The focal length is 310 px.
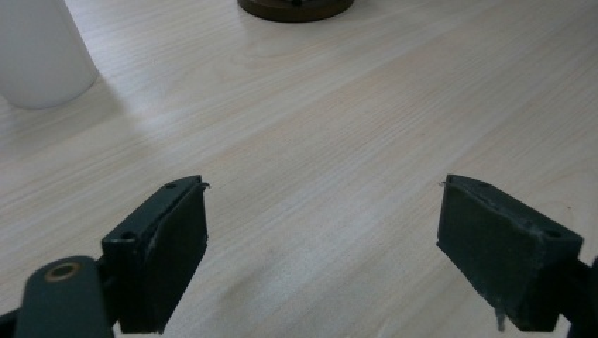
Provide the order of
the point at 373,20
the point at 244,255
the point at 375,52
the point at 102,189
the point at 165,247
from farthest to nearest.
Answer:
the point at 373,20, the point at 375,52, the point at 102,189, the point at 244,255, the point at 165,247

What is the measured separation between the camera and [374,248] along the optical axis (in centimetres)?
12.9

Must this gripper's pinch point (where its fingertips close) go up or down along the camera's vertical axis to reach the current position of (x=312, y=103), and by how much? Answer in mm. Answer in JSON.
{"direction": "up", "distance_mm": 47}

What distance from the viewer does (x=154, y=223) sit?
0.226 ft

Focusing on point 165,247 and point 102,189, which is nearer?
point 165,247

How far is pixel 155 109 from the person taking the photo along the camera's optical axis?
183mm

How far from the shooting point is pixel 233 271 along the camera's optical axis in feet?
0.40

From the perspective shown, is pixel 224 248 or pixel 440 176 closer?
pixel 224 248

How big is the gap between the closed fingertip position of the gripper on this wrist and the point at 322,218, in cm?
2.8

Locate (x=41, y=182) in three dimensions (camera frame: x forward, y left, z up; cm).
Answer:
(15.0, 12.7, -0.6)

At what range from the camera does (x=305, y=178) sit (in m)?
0.15

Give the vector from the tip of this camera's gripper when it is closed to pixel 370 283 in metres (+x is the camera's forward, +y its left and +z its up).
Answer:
(0.006, -0.018, -0.037)

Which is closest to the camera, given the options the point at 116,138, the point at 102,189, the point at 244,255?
the point at 244,255

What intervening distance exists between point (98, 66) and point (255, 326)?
20.5 centimetres

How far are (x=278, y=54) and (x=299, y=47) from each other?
18 mm

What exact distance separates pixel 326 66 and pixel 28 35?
0.17m

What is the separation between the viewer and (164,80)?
7.88 inches

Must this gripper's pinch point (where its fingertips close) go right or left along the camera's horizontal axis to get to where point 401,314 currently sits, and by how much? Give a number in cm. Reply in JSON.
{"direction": "right", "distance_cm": 2.8}

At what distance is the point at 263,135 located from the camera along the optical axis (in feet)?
0.56

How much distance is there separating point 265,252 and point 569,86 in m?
0.22

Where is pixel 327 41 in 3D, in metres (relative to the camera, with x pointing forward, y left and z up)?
(0.229, -0.021, 0.096)

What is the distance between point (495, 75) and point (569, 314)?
18.6 cm

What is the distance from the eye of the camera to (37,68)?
167 mm

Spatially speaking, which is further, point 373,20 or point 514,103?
point 373,20

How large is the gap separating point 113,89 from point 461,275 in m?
0.22

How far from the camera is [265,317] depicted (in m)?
0.11

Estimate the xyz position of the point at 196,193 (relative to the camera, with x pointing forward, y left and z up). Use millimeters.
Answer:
(89, 30, -7)
